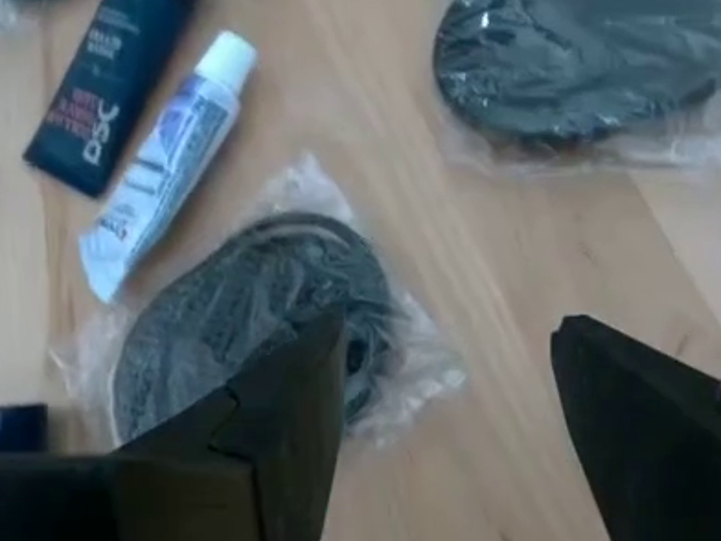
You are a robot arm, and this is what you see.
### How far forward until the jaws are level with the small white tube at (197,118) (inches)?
4.1 inches more.

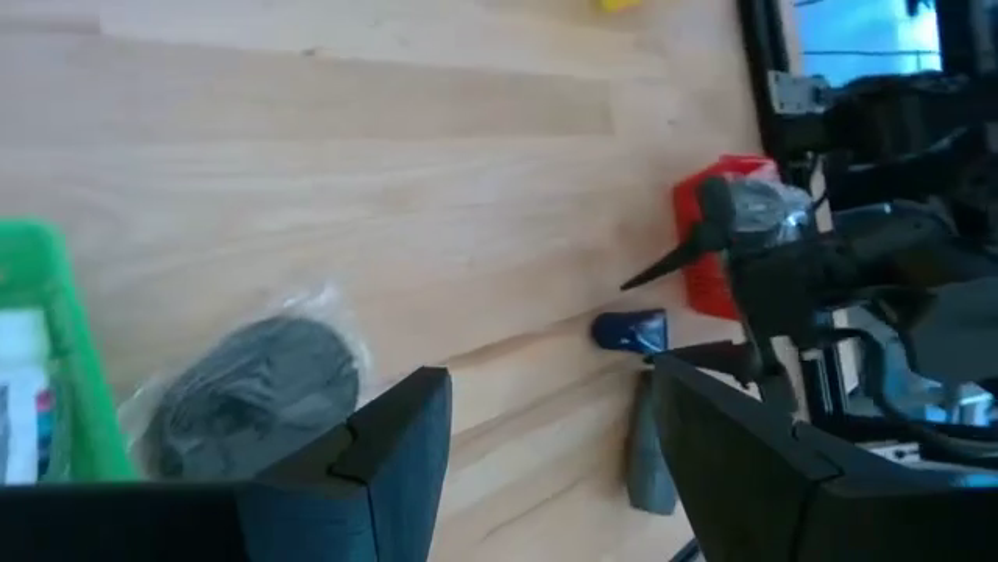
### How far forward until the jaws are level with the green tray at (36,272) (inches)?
2.6 inches more.

